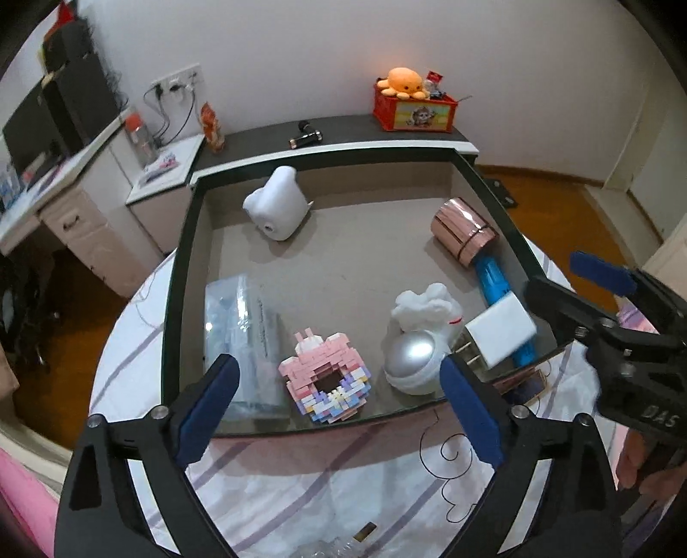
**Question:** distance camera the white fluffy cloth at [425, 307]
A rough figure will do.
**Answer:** I'd estimate 16 cm.

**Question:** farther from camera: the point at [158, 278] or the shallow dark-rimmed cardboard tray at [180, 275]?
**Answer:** The point at [158, 278] is further.

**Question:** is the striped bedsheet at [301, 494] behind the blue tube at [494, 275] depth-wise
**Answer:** No

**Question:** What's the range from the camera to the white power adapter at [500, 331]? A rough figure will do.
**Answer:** It's about 16 cm away.

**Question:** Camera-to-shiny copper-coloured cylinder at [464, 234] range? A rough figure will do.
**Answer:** The shiny copper-coloured cylinder at [464, 234] sits about 20 cm away.

